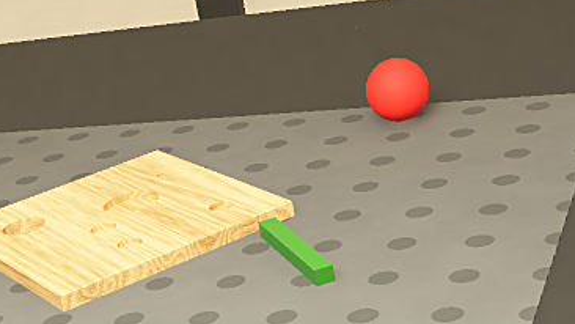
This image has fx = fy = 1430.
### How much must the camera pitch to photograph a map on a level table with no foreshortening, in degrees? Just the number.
71

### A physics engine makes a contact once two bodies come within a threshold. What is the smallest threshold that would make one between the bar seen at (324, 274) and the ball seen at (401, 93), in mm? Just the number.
155

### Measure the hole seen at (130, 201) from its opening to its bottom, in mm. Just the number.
5

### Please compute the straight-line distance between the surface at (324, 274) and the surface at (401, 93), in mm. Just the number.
222

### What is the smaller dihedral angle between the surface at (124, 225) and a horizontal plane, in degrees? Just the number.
1

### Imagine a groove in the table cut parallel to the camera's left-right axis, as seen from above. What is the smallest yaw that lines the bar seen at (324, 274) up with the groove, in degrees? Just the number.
69

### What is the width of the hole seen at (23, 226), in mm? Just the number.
26

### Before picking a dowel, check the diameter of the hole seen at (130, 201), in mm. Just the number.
34

